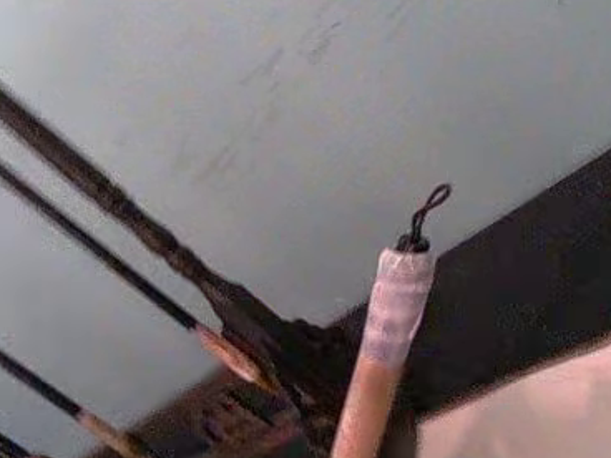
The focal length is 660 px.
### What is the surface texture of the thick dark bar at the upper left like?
Bumpy and uneven

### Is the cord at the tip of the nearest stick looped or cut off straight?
Looped

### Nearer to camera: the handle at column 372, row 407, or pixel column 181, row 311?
the handle at column 372, row 407

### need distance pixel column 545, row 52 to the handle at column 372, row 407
about 27.8 cm

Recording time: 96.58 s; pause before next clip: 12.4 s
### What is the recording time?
The recording time is 96.58 s.

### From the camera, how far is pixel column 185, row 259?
about 29.7 cm

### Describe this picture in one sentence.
A tan stick with a pale end and a small dark loop is seen close up, with dark carved-looking pieces and thinner rods behind it against a grey surface.

